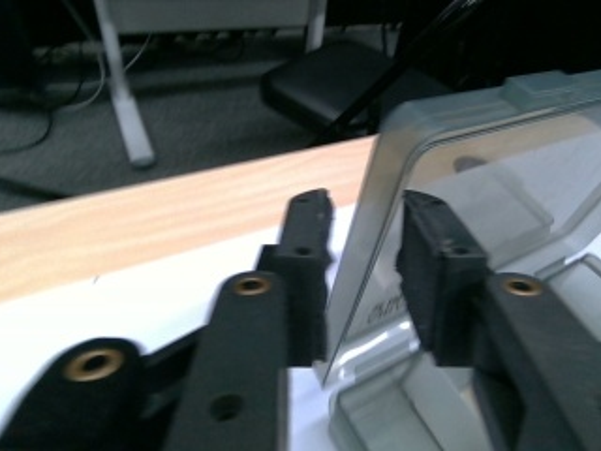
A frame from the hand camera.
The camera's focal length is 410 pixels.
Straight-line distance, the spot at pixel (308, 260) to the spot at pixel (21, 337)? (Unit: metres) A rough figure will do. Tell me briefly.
Close to 0.21 m.
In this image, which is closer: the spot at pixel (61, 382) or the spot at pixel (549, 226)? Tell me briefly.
The spot at pixel (61, 382) is nearer the lens.
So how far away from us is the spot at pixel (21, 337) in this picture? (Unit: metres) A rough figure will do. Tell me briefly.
Close to 0.22 m.
